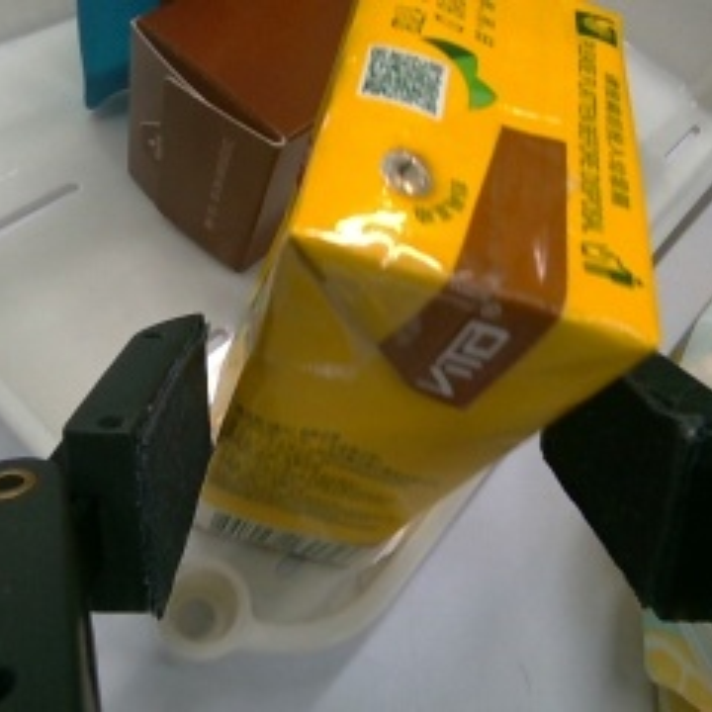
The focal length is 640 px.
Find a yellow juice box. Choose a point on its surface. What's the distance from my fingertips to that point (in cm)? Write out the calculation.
Where the fingertips would meet: at (372, 393), depth ≈ 11.2 cm
Yellow juice box: at (428, 280), depth ≈ 6.2 cm
Forward = object depth - fingertip depth = 6.2 - 11.2 = -5.0 cm
Right of the fingertips ≈ 0.1 cm
Down from the fingertips ≈ -1.4 cm
Straight-line distance = sqrt(forward^2 + right^2 + down^2) = sqrt((-5.0)^2 + 0.1^2 + (-1.4)^2) = 5.2 cm
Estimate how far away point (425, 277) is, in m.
0.062
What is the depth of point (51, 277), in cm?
17.4
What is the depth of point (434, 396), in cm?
7.8
